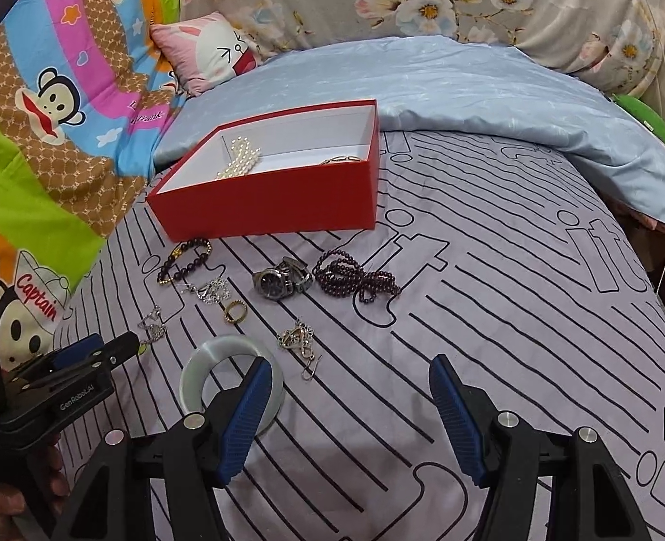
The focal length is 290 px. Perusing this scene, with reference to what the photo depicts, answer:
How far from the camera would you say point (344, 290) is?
0.216 metres

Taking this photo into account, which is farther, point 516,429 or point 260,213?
point 260,213

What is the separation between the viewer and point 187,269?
0.261m

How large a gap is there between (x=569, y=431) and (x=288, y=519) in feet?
0.571

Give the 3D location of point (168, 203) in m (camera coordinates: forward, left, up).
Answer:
(0.258, 0.164, 0.068)

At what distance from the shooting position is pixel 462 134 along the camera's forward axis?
1.187 ft

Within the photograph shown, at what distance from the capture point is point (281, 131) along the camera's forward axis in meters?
0.372

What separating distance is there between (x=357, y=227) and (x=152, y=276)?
217mm

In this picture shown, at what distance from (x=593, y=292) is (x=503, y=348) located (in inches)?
4.07

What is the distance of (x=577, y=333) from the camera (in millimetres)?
152

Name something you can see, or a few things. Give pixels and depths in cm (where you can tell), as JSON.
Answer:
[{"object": "gold bangle", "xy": [341, 159]}, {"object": "maroon bead strand", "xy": [356, 279]}, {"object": "watch", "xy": [279, 279], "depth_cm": 21.6}, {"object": "gold ring", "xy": [234, 311]}, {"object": "red box", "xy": [272, 201], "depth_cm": 24.4}, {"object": "pale jade bangle", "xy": [205, 363]}]

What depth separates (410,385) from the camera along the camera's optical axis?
162mm

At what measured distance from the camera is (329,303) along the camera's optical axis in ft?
0.702

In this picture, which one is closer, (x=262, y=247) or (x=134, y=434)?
(x=134, y=434)

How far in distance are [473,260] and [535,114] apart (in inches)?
14.25

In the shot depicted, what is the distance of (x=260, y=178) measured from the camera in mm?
227

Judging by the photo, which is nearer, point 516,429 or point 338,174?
point 516,429

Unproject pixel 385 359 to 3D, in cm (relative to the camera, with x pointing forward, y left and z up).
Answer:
(17.7, -3.3, -5.6)
